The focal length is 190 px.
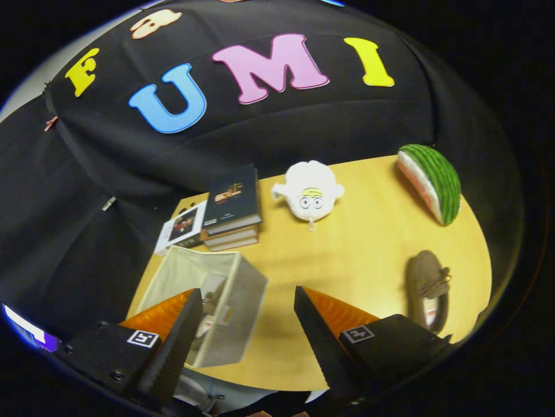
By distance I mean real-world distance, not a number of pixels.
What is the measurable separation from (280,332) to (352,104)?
0.875 m

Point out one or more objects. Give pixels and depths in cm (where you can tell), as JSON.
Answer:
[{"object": "white plush toy", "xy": [309, 191], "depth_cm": 48.9}, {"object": "watermelon slice", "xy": [431, 182]}, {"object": "thin booklet", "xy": [181, 227], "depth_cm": 61.3}, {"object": "open grey fabric storage box", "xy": [227, 289], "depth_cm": 26.5}, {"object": "wooden desk", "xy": [354, 255], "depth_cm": 41.8}]

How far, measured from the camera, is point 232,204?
0.506m

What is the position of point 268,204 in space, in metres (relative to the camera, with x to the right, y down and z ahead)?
(-0.031, -0.015, 0.674)

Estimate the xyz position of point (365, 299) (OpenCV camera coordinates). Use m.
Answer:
(0.194, 0.212, 0.325)

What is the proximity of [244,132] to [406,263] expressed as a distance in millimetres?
738

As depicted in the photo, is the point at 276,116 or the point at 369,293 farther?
the point at 276,116

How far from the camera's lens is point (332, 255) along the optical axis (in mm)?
439

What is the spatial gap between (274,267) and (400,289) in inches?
12.70

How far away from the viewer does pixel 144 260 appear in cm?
93.2

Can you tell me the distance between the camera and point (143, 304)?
26.9 centimetres

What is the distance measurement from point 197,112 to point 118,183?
0.675m

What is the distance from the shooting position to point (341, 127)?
2.249ft

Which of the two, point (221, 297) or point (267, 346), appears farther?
point (267, 346)

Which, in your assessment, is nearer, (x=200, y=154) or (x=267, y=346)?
(x=267, y=346)

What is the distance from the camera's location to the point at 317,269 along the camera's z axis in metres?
0.425

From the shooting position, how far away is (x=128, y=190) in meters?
0.837

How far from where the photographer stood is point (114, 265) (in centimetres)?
72.2
